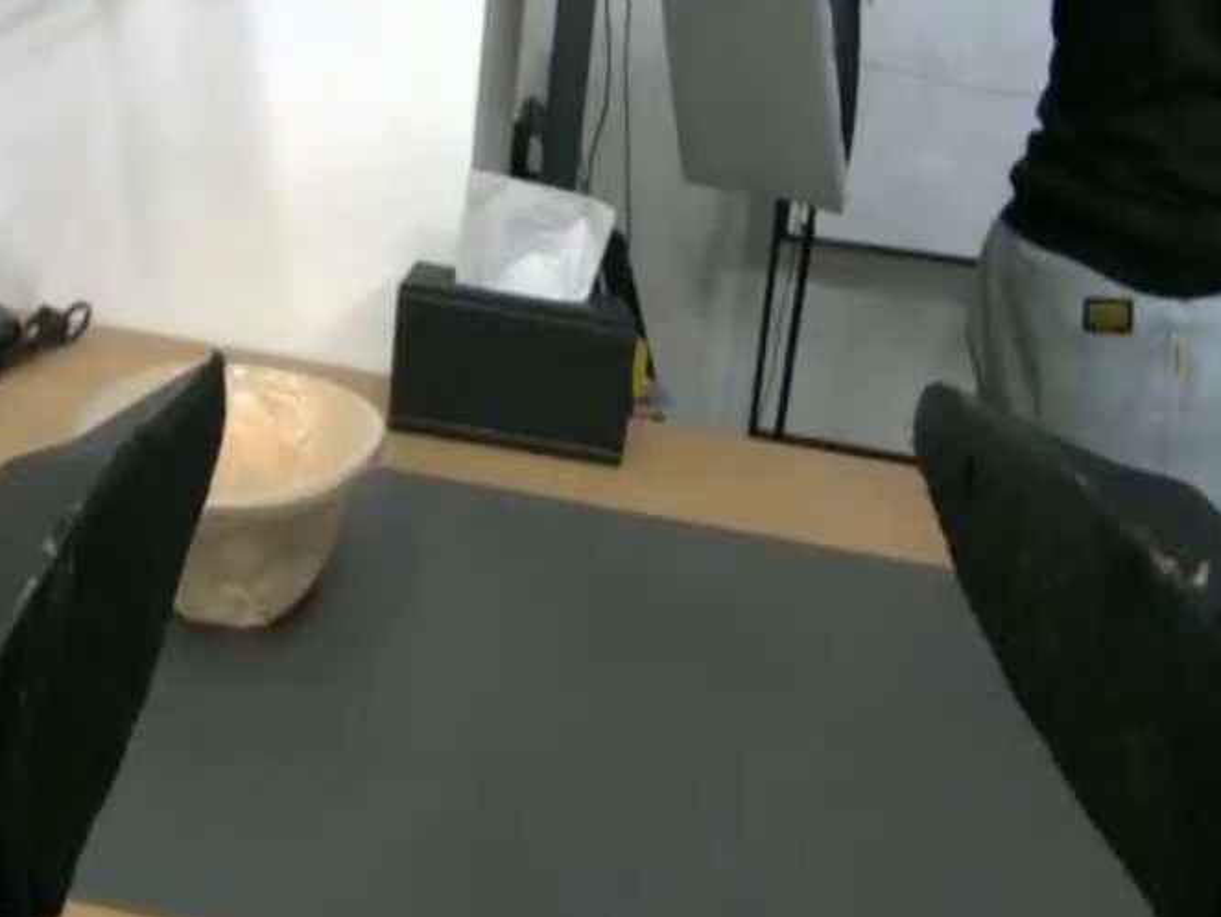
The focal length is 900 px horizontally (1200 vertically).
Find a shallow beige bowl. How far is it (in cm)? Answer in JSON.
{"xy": [299, 441], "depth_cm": 53.8}
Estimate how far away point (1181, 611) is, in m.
0.083
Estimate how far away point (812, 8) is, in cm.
165.6
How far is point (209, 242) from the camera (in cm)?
88.1
